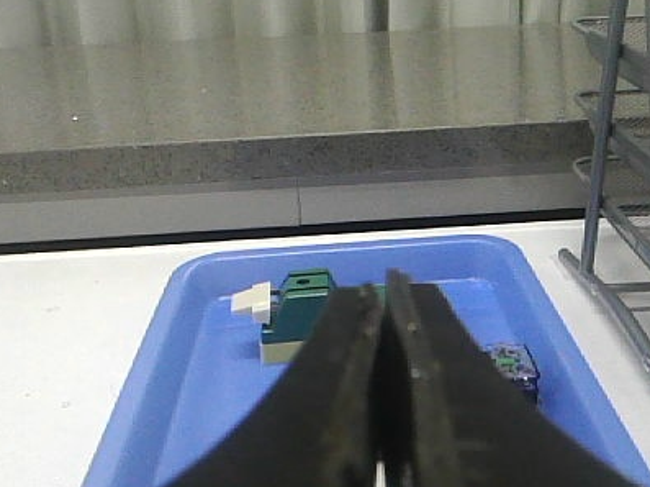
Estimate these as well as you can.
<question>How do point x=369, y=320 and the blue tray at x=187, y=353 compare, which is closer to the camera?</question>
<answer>point x=369, y=320</answer>
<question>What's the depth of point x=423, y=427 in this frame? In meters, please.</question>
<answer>0.083 m</answer>
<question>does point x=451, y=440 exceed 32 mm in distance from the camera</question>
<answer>yep</answer>
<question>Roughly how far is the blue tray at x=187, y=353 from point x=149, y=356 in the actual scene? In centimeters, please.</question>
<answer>4.6 cm</answer>
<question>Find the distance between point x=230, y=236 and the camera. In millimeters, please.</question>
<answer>752 mm</answer>
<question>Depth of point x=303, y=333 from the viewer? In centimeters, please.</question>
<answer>53.0 cm</answer>
